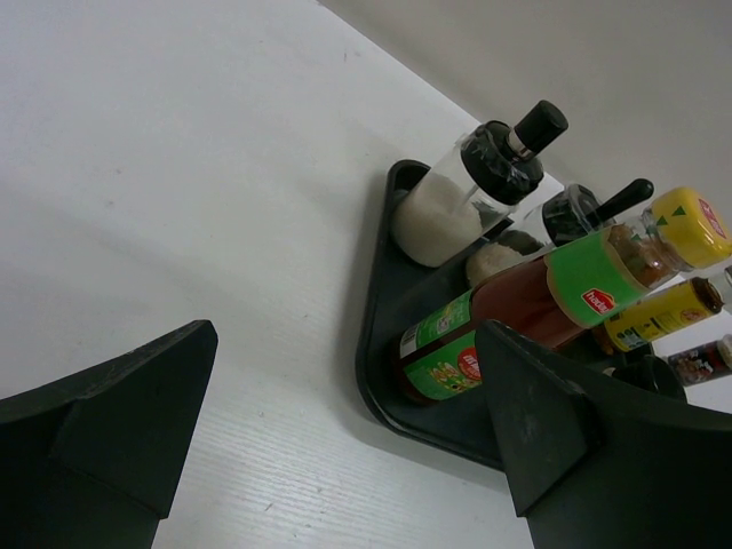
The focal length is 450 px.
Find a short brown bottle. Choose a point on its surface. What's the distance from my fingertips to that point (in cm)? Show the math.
Where the fingertips would meet: pixel (343, 330), depth ≈ 14.9 cm
Short brown bottle: pixel (700, 361), depth ≈ 46.5 cm
Forward = object depth - fingertip depth = 46.5 - 14.9 = 31.6 cm
Right of the fingertips ≈ 36.7 cm
Down from the fingertips ≈ 6.9 cm
Straight-line distance = √(forward² + right² + down²) = √(31.6² + 36.7² + 6.9²) = 48.9 cm
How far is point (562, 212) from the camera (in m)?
0.315
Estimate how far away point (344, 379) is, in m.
0.277
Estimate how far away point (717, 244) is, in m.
0.166
